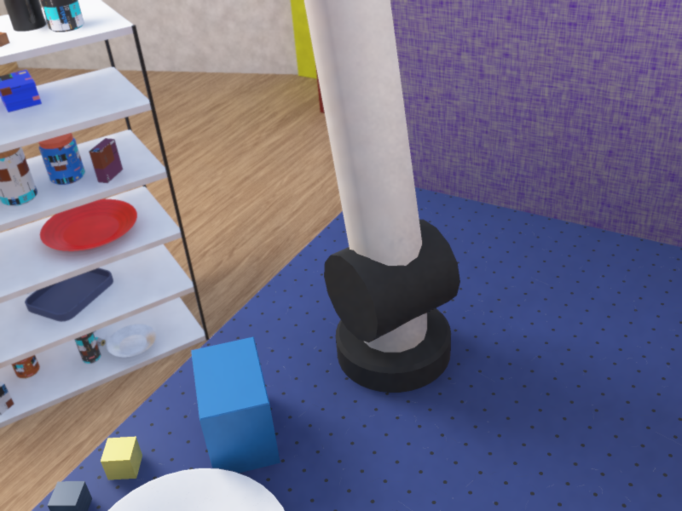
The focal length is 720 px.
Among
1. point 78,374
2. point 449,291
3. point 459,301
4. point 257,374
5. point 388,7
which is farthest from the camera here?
point 78,374

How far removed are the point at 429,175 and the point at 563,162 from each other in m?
0.194

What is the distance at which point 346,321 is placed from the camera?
2.362ft

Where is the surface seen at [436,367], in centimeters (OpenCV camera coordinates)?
(9.6, 11.2, 72.4)

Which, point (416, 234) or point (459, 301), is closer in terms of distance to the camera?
point (416, 234)

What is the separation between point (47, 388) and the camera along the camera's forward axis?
201.1 centimetres

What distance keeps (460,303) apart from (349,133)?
30.1 centimetres

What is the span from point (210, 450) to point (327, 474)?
0.107 metres

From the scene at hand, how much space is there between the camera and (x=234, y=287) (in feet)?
7.744

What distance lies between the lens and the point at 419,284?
675 mm

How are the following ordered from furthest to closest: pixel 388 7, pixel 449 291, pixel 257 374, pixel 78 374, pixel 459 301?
1. pixel 78 374
2. pixel 459 301
3. pixel 449 291
4. pixel 257 374
5. pixel 388 7

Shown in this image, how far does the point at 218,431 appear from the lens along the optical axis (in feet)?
2.039

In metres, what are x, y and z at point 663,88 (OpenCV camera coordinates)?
(0.359, -0.185, 0.803)

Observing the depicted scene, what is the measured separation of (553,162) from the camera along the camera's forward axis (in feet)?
3.016

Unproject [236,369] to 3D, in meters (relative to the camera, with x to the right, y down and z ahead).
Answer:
(-0.095, 0.103, 0.655)

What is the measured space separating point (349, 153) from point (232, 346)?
8.38 inches

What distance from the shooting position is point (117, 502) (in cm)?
61.7

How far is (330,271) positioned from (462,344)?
17.7 centimetres

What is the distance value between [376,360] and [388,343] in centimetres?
2.1

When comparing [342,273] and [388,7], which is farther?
[342,273]

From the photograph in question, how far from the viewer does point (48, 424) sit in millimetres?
1925

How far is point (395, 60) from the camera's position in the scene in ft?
1.984

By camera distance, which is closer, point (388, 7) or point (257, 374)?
point (388, 7)
